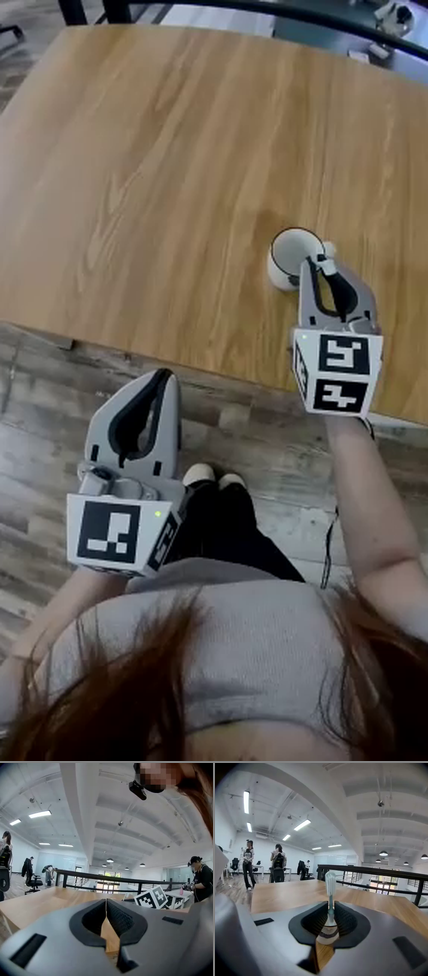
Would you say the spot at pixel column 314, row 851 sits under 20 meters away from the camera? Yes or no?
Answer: yes
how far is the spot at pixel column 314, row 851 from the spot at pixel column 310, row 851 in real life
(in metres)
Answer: 0.44
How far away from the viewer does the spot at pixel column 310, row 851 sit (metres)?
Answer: 7.35
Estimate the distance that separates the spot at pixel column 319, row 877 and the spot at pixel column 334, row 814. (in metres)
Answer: 1.42
